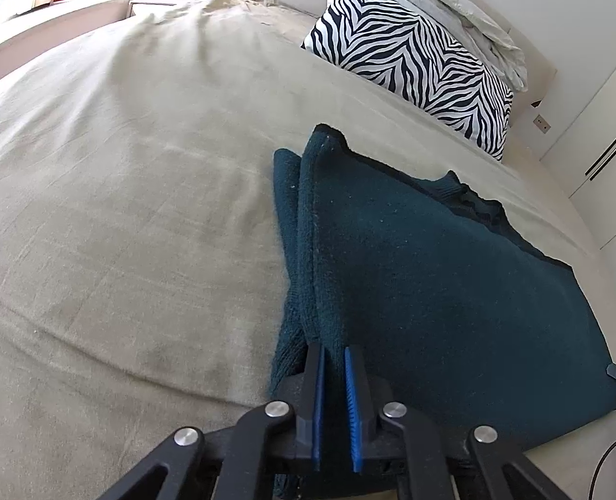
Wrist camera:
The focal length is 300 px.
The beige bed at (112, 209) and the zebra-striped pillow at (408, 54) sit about 712 millimeters from each other.
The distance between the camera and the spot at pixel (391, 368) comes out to 139 millimeters.
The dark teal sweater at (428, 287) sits 181 millimeters from the camera.
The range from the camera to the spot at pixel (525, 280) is 247 millimeters.
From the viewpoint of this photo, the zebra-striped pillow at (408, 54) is 574 millimeters away.
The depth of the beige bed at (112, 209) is 147 millimeters.
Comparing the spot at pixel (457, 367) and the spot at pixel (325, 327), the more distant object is the spot at pixel (457, 367).
